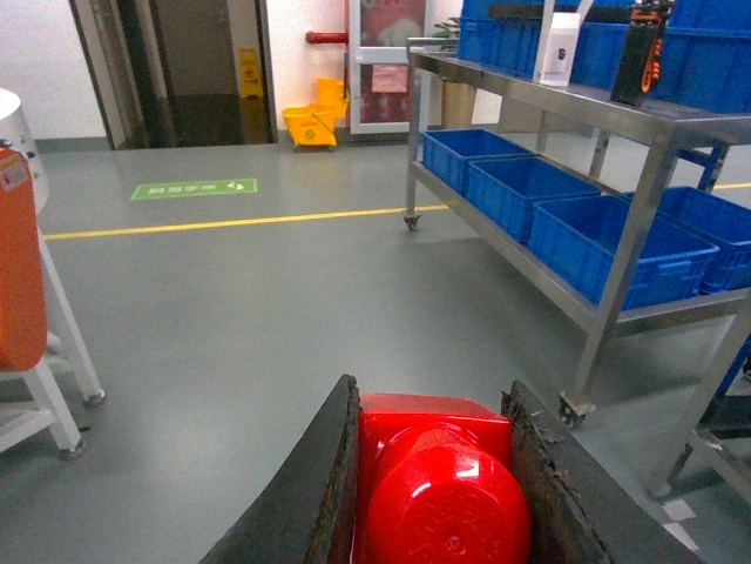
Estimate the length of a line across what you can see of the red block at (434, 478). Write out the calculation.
Actual size: about 2.4 cm
Opposite edges: (358, 478), (514, 478)
Size in the image = 514 - 358 = 156 px
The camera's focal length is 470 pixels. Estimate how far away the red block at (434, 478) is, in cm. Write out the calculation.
Distance = focal length * actual size / size in the image = 470 * 2.4 / 156 = 7.2 cm
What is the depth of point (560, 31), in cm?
138.9
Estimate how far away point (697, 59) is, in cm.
117.1
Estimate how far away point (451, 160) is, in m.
2.045
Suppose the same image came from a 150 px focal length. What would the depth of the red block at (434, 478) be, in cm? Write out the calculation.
Distance = focal length * actual size / size in the image = 150 * 2.4 / 156 = 2.3 cm
